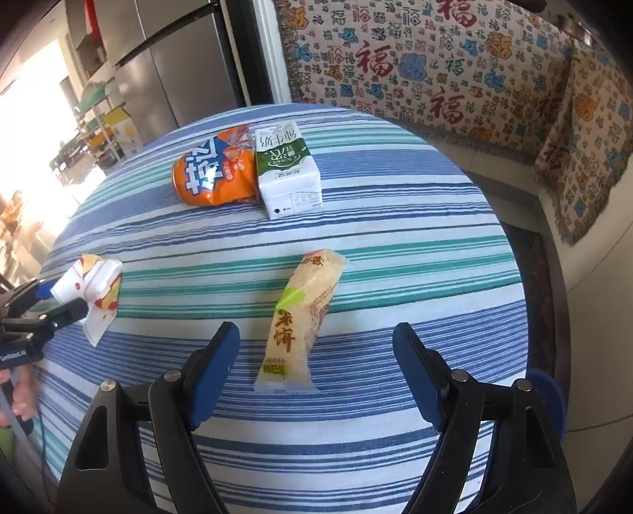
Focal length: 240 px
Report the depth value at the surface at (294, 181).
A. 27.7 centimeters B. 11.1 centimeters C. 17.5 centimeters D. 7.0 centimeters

C. 17.5 centimeters

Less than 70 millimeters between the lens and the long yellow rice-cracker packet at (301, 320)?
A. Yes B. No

B. No

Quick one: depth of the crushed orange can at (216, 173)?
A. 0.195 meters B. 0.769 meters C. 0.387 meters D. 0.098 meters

A. 0.195 meters

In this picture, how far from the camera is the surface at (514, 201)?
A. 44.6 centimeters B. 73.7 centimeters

B. 73.7 centimeters

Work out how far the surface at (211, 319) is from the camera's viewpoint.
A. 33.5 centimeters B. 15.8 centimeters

B. 15.8 centimeters

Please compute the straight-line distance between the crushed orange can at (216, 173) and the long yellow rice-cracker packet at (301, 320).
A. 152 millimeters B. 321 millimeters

A. 152 millimeters

